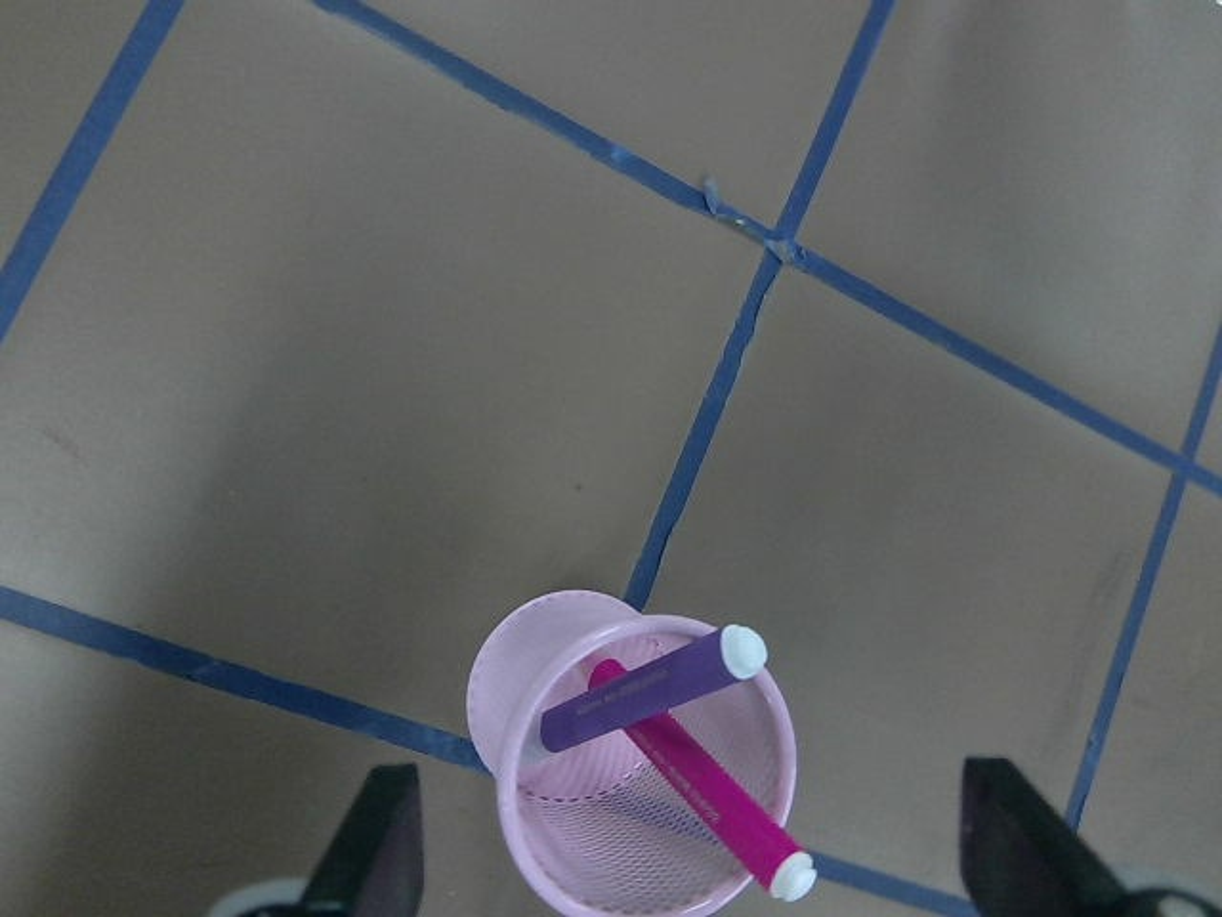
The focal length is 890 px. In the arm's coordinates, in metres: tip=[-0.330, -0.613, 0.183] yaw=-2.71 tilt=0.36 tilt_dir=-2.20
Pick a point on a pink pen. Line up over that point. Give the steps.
Pink pen: at (783, 868)
Going straight down, the gripper lands at: (540, 670)
Gap right in the picture: about 0.057 m
Gap up in the picture: about -0.051 m
Picture right, in the arm's axes = (cos(yaw), sin(yaw)) = (cos(-2.71), sin(-2.71)) = (-0.908, -0.418)
Picture up, in the arm's axes = (-sin(yaw), cos(yaw)) = (0.418, -0.908)
Move = gap right * picture right + gap up * picture up = 0.057 * (-0.908, -0.418) + (-0.051) * (0.418, -0.908) = (-0.073, 0.022) m
Target = tip + move = (-0.330, -0.613) + (-0.073, 0.022) = (-0.403, -0.591) m
Length of the move = sqrt((-0.073)^2 + 0.022^2) = 0.076 m
Lined up already (within 0.02 m)? 0.076 >= 0.02, so no
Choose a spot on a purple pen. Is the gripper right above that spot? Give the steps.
Purple pen: at (728, 658)
Going straight down, the gripper lands at: (540, 670)
Gap right in the picture: about 0.042 m
Gap up in the picture: about 0.008 m
Picture right, in the arm's axes = (cos(yaw), sin(yaw)) = (cos(-2.71), sin(-2.71)) = (-0.908, -0.418)
Picture up, in the arm's axes = (-sin(yaw), cos(yaw)) = (0.418, -0.908)
Move = gap right * picture right + gap up * picture up = 0.042 * (-0.908, -0.418) + 0.008 * (0.418, -0.908) = (-0.035, -0.025) m
Target = tip + move = (-0.330, -0.613) + (-0.035, -0.025) = (-0.365, -0.638) m
Length of the move = sqrt((-0.035)^2 + (-0.025)^2) = 0.043 m
Lined up (within 0.02 m)? 0.043 >= 0.02, so no
